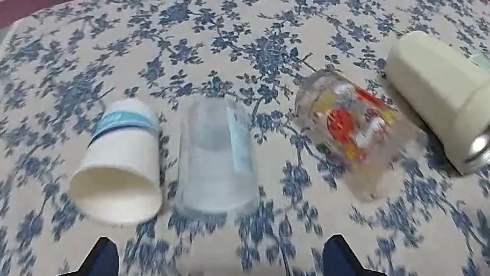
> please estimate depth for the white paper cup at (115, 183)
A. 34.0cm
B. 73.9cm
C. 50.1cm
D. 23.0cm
D
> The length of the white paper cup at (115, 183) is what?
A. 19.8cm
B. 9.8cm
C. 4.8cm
B
